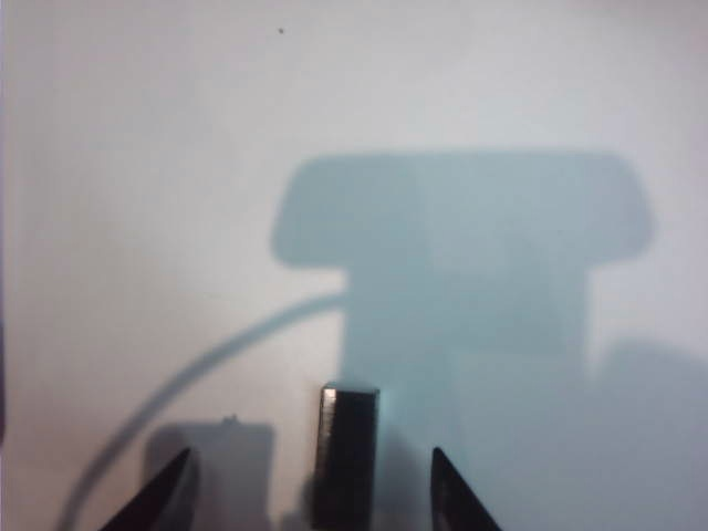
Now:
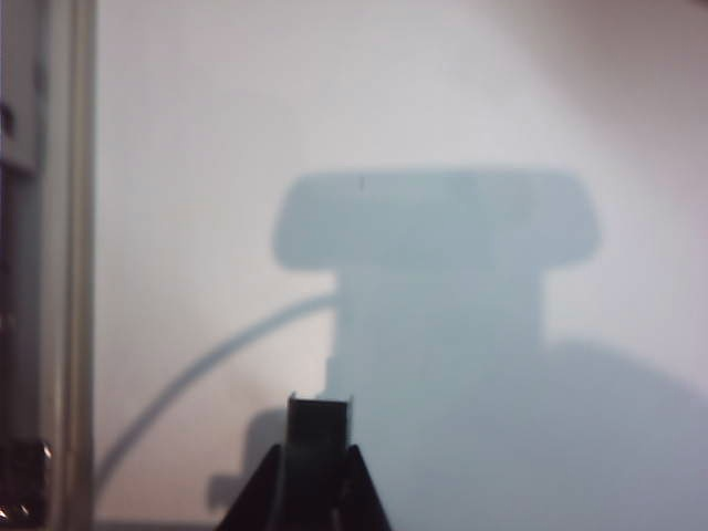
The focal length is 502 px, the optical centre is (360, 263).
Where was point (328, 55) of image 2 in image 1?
out of view
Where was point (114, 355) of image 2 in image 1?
[27, 244]
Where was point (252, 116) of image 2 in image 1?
out of view
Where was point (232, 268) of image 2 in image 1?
[143, 142]
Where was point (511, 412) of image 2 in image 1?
[450, 273]
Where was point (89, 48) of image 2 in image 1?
out of view
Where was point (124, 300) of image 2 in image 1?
[33, 185]
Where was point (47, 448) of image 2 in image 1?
out of view
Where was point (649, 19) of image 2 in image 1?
out of view
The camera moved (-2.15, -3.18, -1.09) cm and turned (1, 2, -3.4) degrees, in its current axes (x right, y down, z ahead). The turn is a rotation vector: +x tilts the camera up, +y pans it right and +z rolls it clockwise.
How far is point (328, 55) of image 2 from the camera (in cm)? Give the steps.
Same point in image 1: out of view, so can't triangulate
Depth by eye ≈ 13.4 cm
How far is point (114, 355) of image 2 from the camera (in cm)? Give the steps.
Same point in image 1: (27, 244)
Lens distortion: small
Without the rotation = (27, 244) rotated by (-1, -2, 3.4) degrees = (3, 232)
Parallax in y = 232 - 355 = -123 px
Pixels from centre = 232 - 263 = -31 px
Depth = (focal length × move down - pixels from centre × move ahead) / parallax = (502 × (-3.18) - (-31) × (-1.09)) / (-123) = (-1596.36 - 33.79) / (-123) = -1630.15 / (-123) = 13.3 cm
